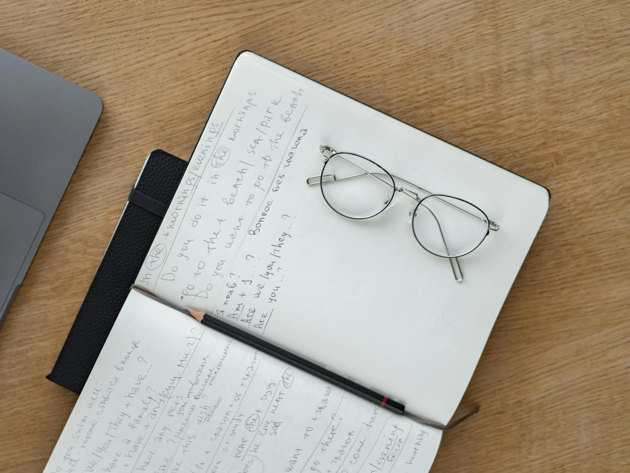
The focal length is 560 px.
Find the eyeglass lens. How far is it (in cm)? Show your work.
Location: (448, 226)
Opposite edges: (412, 217), (486, 234)
Apparent span = √((486 − 412)² + (234 − 217)²) = 76 px
Real span ≈ 5.5 cm
Depth = focal length × real span ÷ apparent span = 560 × 5.5 ÷ 76 = 40.5 cm
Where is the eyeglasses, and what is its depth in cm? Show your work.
Location: (377, 195)
Opposite edges: (323, 168), (481, 242)
Apparent span = √((481 − 323)² + (242 − 168)²) = 174 px
Real span ≈ 12.5 cm
Depth = focal length × real span ÷ apparent span = 560 × 12.5 ÷ 174 = 40.2 cm
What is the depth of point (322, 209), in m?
0.404
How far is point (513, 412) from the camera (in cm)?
43.3
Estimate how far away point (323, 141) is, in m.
0.404
